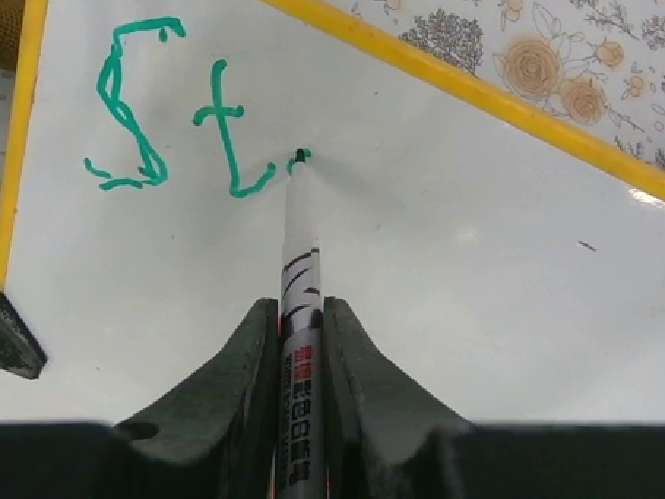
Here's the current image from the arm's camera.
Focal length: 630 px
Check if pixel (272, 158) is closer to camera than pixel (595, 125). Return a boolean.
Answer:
true
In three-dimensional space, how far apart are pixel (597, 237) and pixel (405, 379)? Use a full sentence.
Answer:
The Euclidean distance from pixel (597, 237) to pixel (405, 379) measures 4.4 inches.
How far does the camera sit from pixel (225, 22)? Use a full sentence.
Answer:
In this image, the depth of pixel (225, 22) is roughly 6.6 inches.
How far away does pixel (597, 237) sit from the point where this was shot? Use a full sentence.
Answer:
From the look of it, pixel (597, 237) is 7.3 inches from the camera.
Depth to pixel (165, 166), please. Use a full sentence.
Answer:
From the viewpoint of this photo, pixel (165, 166) is 7.7 inches away.
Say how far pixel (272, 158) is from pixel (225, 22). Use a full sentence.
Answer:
The direct distance between pixel (272, 158) and pixel (225, 22) works out to 1.6 inches.
